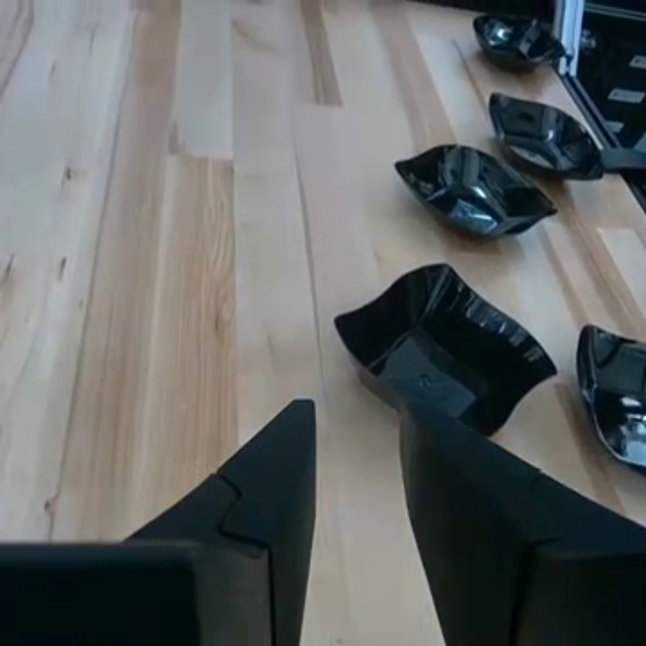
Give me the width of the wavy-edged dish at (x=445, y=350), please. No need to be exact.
Approximately 88mm
